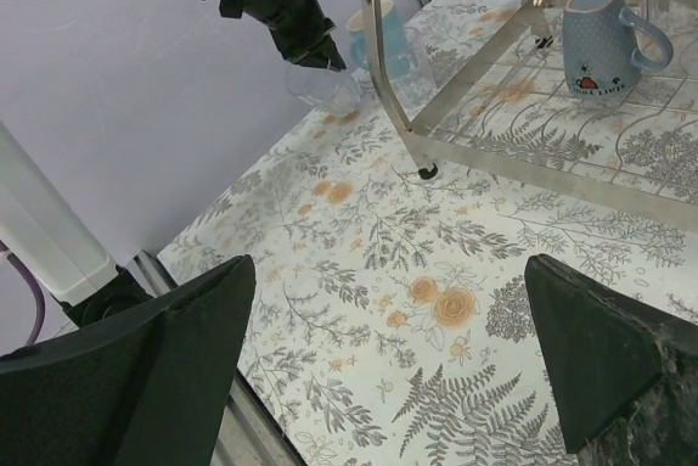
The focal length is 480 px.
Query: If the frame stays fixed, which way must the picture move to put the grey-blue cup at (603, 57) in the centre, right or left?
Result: Left.
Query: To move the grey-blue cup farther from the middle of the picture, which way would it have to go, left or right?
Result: Right.
